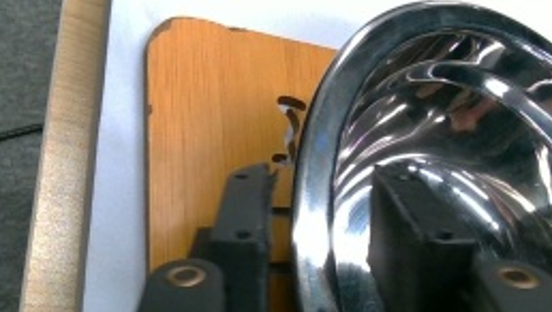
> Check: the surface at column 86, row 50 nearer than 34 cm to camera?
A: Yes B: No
A
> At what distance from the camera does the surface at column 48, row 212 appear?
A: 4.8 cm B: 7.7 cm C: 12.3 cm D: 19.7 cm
C
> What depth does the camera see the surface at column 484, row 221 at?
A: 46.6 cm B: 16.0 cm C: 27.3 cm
B
